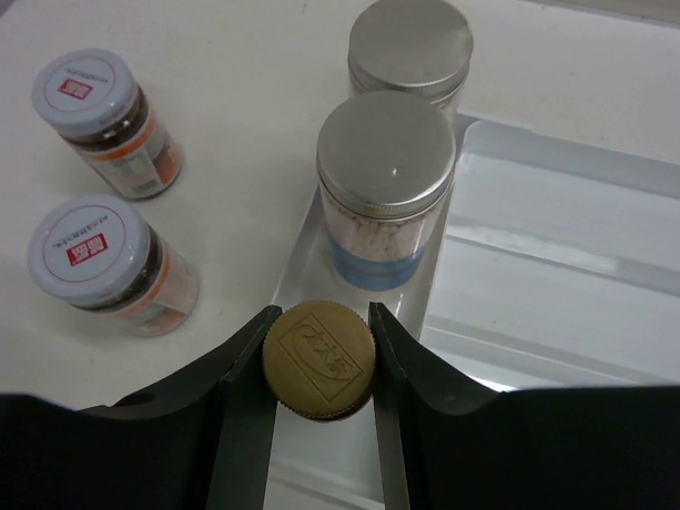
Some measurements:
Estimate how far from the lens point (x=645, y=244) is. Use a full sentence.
Point (x=645, y=244) is at a depth of 31.6 cm.
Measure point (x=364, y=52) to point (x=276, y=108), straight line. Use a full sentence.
Point (x=276, y=108) lies at a distance from point (x=364, y=52) of about 19.4 cm.
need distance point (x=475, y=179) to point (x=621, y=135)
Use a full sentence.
The vector from point (x=475, y=179) to point (x=621, y=135) has a length of 13.4 cm.
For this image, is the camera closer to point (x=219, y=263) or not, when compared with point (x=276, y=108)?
yes
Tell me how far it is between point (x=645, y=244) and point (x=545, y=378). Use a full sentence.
The 3D distance between point (x=645, y=244) and point (x=545, y=378) comes to 13.0 cm.
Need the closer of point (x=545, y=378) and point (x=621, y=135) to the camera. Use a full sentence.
Between point (x=621, y=135) and point (x=545, y=378), the nearer to the camera turns out to be point (x=545, y=378).
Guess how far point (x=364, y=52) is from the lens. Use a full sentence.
Point (x=364, y=52) sits 19.9 cm from the camera.
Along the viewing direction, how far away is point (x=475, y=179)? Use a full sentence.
The image puts point (x=475, y=179) at a depth of 34.0 cm.
